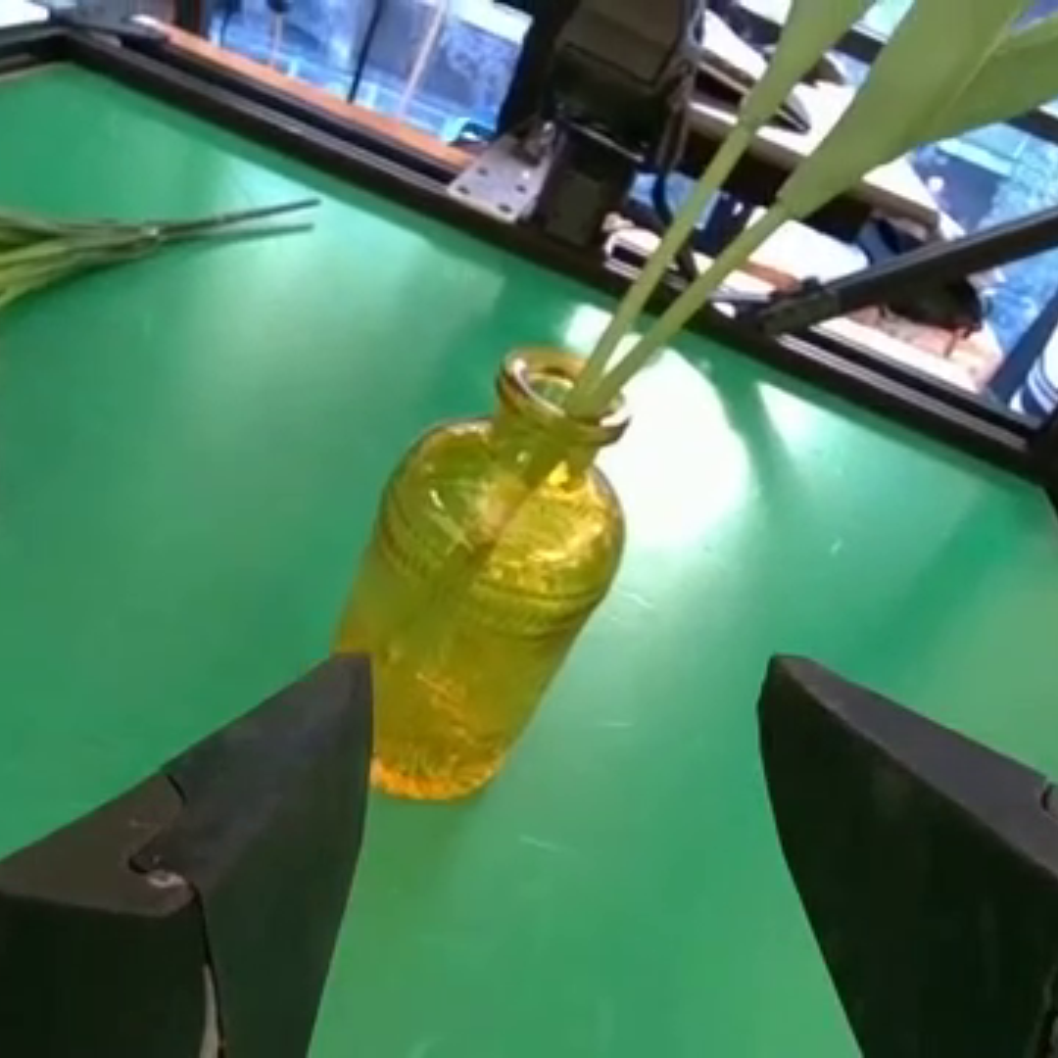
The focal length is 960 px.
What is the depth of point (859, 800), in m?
0.081
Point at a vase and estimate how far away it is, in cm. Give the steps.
Location: (495, 545)
Edge pixels: (379, 515), (576, 632)
Size in the image = √((576 − 379)² + (632 − 515)²) = 229 px
Real size ≈ 5.7 cm
Distance = focal length × real size / size in the image = 960 × 5.7 / 229 = 23.9 cm
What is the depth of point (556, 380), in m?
0.222
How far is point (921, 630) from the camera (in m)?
0.447
